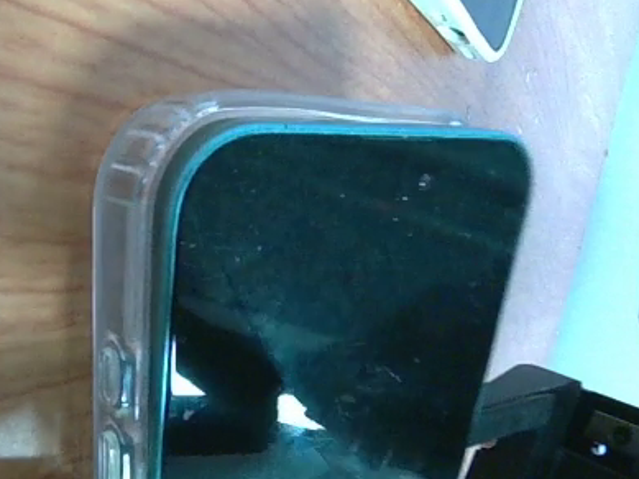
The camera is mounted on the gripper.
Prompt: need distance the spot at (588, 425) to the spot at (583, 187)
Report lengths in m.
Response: 0.445

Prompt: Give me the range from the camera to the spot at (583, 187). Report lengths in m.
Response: 0.604

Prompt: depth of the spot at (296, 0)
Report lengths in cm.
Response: 11.6

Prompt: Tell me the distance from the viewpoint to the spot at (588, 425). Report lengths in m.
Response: 0.198

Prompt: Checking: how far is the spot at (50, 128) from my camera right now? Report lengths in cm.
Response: 7.3

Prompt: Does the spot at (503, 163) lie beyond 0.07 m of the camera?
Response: Yep

